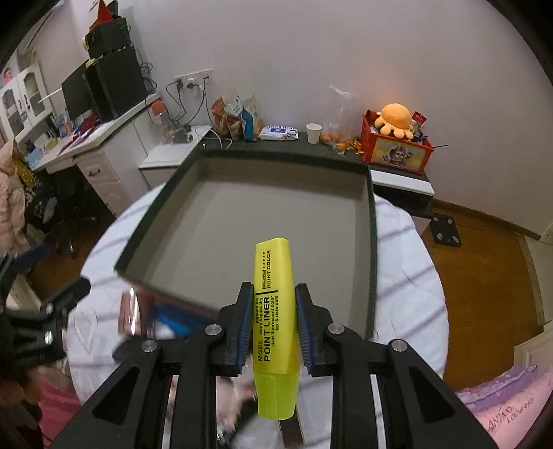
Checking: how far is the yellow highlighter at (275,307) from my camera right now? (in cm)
~10.2 centimetres
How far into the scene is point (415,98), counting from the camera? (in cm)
~70.0 centimetres
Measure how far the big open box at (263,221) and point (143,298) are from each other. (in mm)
~187 millimetres
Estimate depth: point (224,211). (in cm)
~31.0 centimetres
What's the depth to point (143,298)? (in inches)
~8.2 inches
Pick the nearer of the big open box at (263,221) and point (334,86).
the big open box at (263,221)
